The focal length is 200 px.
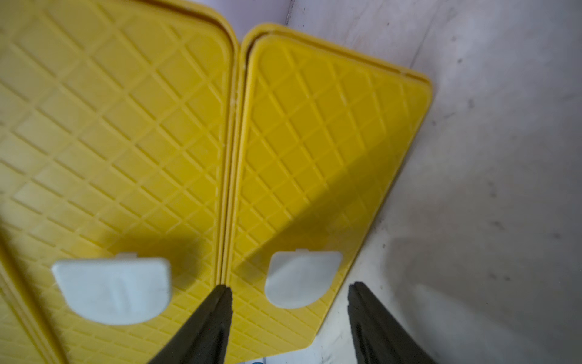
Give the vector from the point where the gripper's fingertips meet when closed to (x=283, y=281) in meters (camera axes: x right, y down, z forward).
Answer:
(-0.003, -0.005, 0.002)

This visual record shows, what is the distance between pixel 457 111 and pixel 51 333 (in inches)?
7.66

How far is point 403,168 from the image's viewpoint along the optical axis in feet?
0.31

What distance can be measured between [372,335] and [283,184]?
0.06 metres

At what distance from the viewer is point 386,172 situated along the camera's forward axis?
91mm

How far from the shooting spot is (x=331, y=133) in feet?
0.25

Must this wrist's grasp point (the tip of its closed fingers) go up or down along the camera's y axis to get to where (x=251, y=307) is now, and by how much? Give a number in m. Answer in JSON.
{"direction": "down", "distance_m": 0.017}

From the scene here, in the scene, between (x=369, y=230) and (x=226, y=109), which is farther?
(x=369, y=230)

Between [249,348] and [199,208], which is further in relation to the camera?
[249,348]

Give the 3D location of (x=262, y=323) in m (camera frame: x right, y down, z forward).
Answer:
(-0.015, 0.083, 0.125)

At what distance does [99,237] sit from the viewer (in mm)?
78

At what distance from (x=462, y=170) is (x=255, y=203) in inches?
3.04

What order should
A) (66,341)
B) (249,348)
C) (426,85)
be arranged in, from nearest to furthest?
(426,85) < (66,341) < (249,348)

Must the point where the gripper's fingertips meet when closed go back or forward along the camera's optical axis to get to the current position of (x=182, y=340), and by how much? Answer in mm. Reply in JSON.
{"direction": "back", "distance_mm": 33}

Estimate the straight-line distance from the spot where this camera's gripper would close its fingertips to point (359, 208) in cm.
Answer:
5.0

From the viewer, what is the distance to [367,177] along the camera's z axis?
9.0 cm

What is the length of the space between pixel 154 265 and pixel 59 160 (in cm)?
4.4

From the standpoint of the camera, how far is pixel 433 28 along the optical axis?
87mm

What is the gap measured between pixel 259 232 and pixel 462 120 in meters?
0.09

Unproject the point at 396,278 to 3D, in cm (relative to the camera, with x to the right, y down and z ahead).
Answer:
(5.1, 4.4, 9.6)

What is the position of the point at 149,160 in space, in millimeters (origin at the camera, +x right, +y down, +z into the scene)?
(-47, -5, 69)

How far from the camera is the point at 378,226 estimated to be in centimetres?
10.8

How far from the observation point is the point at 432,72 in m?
0.09

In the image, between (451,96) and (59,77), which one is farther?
(451,96)

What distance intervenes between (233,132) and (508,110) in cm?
8.6

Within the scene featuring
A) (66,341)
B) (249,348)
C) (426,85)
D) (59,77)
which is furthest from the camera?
(249,348)

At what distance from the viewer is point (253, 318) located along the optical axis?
0.395 feet
